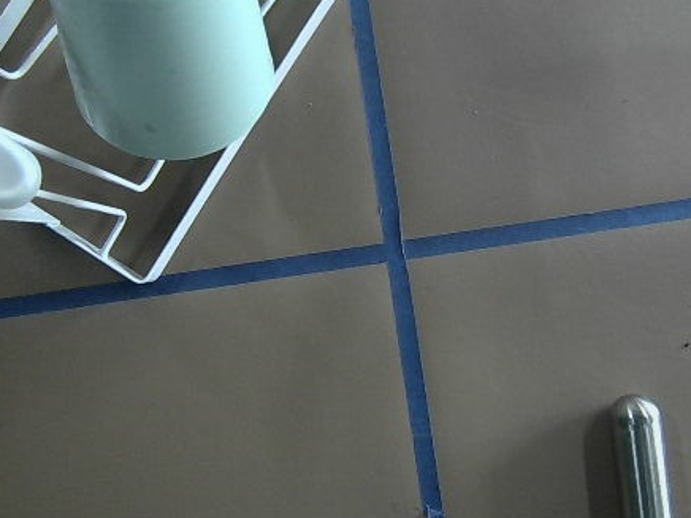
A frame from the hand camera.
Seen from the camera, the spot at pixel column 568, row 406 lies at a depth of 357 mm.
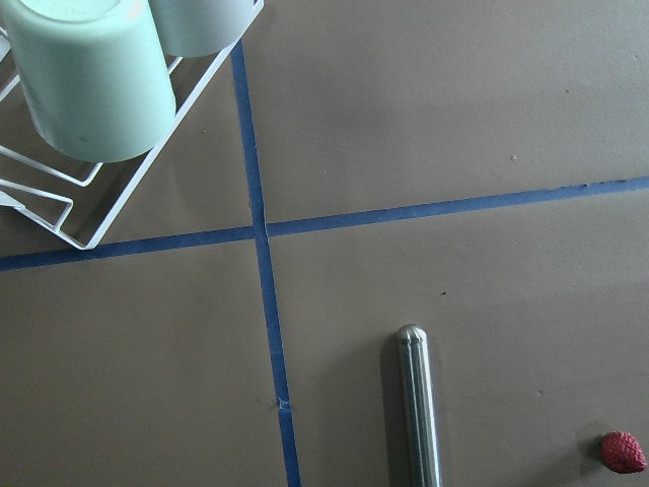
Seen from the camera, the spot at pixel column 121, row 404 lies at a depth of 343 mm.
